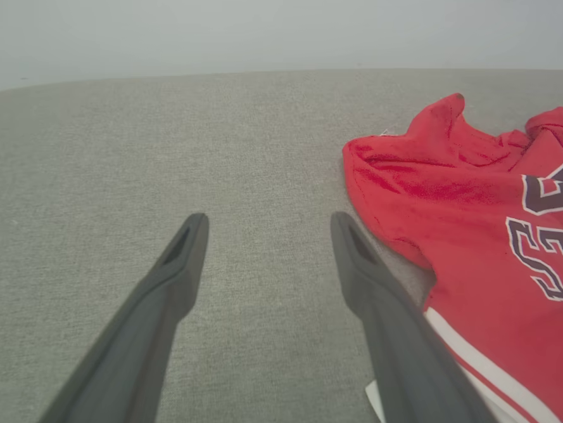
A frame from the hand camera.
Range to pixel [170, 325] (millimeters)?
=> 74 mm
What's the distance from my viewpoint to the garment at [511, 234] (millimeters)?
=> 235 mm
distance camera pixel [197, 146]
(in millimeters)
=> 303 mm
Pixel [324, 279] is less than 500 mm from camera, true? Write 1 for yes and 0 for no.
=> 1
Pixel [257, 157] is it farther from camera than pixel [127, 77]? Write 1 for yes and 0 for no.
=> 0
